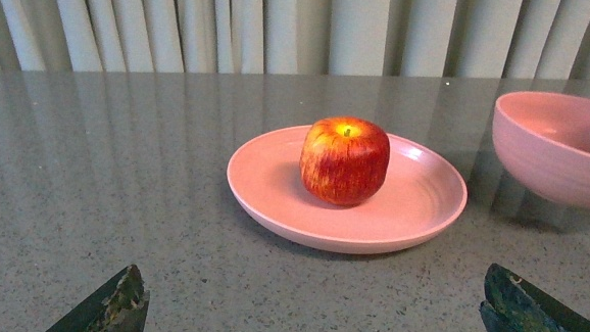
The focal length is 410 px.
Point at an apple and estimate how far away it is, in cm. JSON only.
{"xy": [345, 160], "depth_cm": 29.8}
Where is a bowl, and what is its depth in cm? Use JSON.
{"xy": [546, 148], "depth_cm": 27.3}
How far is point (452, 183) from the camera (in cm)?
33.4
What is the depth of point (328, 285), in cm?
26.3
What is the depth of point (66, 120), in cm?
51.7
